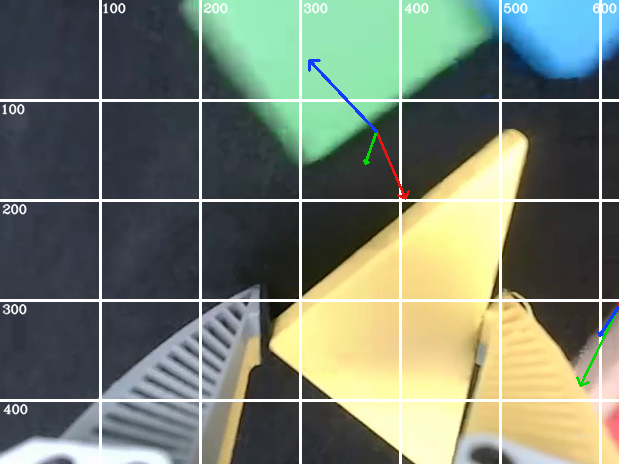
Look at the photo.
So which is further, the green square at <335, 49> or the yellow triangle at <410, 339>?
yellow triangle
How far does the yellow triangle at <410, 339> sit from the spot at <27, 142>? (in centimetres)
9.2
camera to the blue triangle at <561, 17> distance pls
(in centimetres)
8.3
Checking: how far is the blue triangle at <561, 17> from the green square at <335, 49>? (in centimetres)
3.8
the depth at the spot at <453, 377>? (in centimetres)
11.9
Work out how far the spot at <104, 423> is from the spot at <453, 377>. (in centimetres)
7.8
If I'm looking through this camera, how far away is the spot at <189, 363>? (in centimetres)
9.4
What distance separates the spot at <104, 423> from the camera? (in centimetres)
8.0
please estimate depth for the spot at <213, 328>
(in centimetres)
10.3
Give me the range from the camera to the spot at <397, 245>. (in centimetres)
10.3
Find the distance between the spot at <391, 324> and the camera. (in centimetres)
11.2
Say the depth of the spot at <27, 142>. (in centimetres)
9.7
